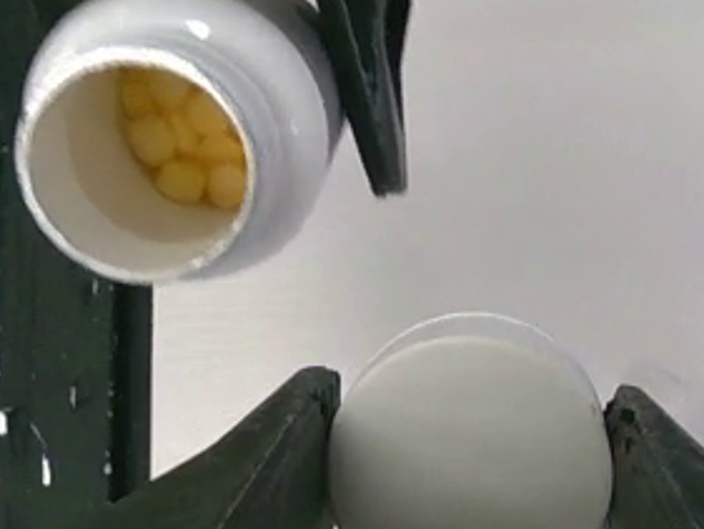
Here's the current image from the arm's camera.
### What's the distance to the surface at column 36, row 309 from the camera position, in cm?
Estimated at 51.0 centimetres.

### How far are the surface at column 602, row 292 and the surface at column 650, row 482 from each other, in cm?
My estimate is 39.0 centimetres.

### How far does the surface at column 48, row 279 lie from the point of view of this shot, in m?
About 0.512 metres.

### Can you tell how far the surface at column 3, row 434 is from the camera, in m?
Depth: 0.497 metres.

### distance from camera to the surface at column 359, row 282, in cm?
About 49.5 centimetres from the camera.

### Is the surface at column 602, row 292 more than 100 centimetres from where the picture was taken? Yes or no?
no

